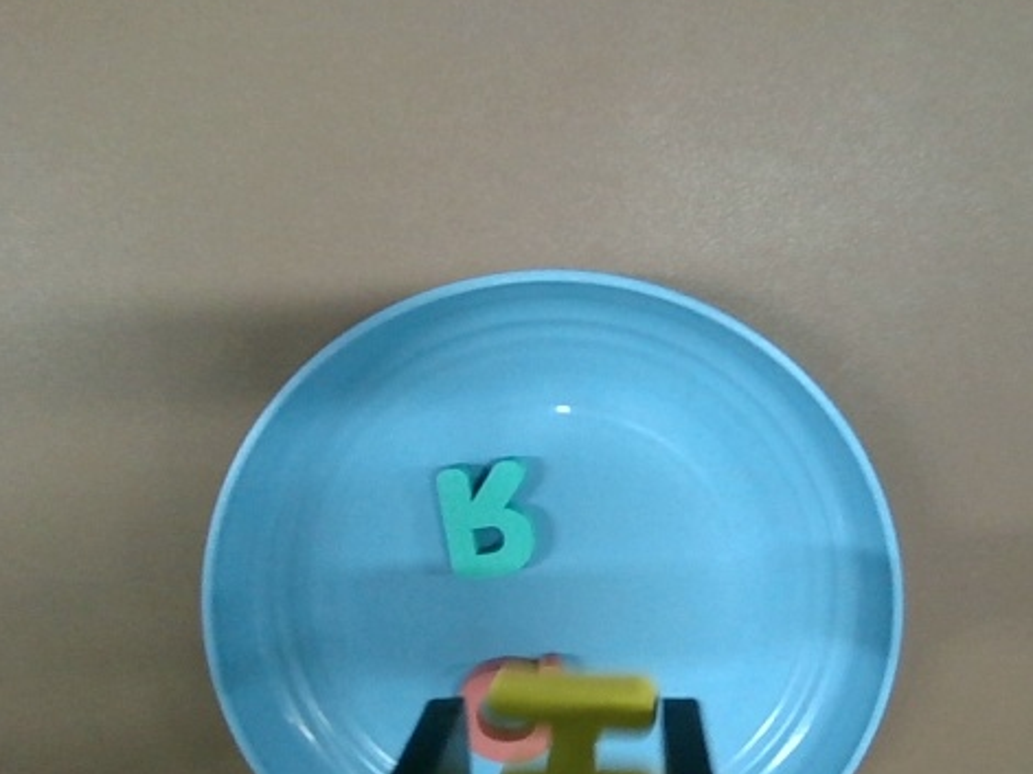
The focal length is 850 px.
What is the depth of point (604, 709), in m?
0.153
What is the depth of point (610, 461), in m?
0.251
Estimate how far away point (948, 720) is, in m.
0.271
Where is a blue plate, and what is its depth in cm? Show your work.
Location: (713, 558)
Opposite edges: (209, 543), (896, 546)
Size in the image = √((896 - 209)² + (546 - 543)²) = 687 px
Real size ≈ 19.0 cm
Distance = focal length · real size / size in the image = 850 · 19.0 / 687 = 23.5 cm
